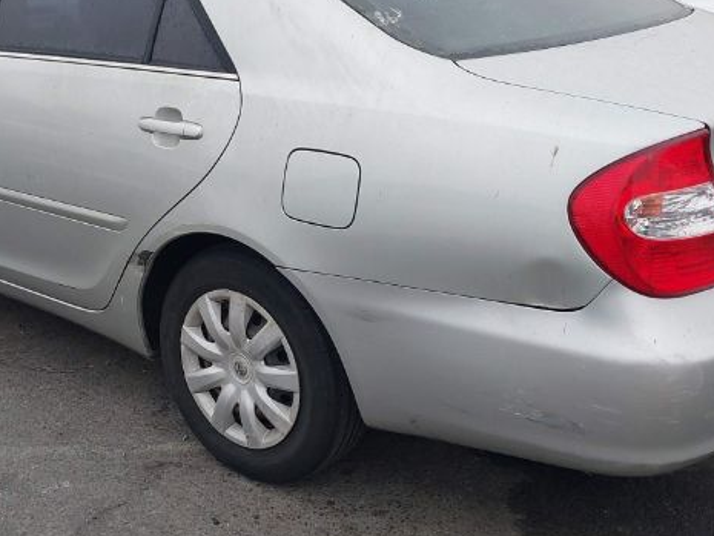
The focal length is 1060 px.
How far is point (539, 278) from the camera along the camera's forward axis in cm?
227

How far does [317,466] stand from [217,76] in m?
1.07

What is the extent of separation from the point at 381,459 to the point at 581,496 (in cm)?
58

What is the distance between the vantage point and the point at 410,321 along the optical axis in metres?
2.46

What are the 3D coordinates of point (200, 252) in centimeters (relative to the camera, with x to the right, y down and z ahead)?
(-43, -4, 291)

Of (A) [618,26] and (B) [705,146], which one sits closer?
(B) [705,146]

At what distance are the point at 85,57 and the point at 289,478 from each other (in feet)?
4.46

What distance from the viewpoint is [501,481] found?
3.07 meters

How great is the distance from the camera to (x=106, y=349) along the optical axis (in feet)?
12.8

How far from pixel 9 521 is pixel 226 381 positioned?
2.27ft

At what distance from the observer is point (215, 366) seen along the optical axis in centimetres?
296

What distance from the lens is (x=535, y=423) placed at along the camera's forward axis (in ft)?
7.80

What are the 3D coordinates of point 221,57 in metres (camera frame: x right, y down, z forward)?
(-0.36, -0.55, 2.78)

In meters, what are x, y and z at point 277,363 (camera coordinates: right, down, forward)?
(-0.21, 0.25, 2.84)

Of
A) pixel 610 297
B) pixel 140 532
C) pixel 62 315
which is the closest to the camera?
pixel 610 297

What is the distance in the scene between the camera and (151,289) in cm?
309

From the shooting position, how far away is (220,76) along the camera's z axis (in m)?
2.76

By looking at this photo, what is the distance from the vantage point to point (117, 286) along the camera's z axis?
3.11 meters

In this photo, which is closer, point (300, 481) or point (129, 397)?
point (300, 481)

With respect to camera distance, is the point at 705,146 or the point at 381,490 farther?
the point at 381,490

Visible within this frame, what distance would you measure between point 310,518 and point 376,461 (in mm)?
373

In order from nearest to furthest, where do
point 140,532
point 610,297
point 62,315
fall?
point 610,297, point 140,532, point 62,315

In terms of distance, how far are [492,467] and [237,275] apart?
98cm
